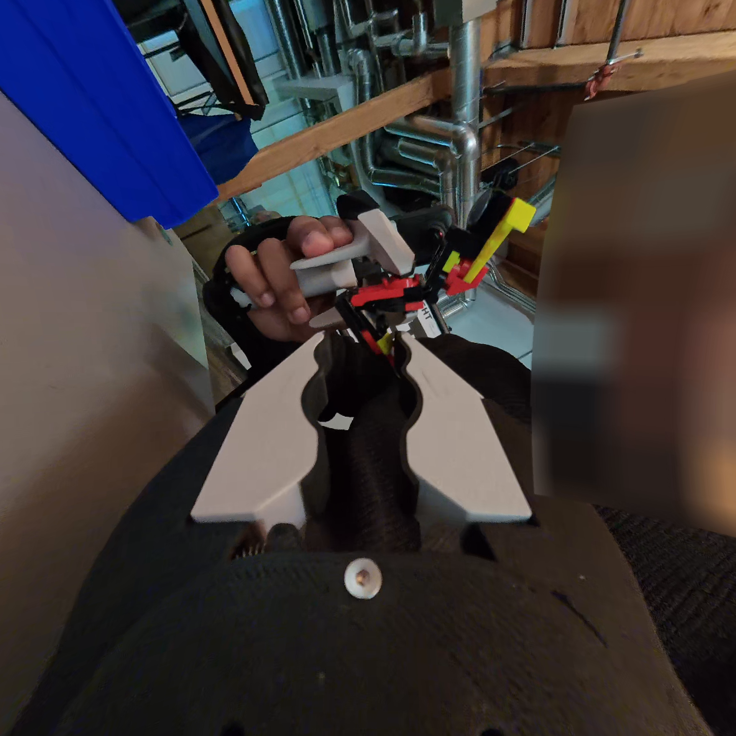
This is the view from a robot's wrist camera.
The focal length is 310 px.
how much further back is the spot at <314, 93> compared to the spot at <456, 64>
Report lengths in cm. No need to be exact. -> 179 centimetres
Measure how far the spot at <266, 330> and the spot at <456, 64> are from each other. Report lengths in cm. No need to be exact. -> 295 centimetres
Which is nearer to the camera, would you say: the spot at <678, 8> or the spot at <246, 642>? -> the spot at <246, 642>
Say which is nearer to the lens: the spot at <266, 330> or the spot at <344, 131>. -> the spot at <266, 330>
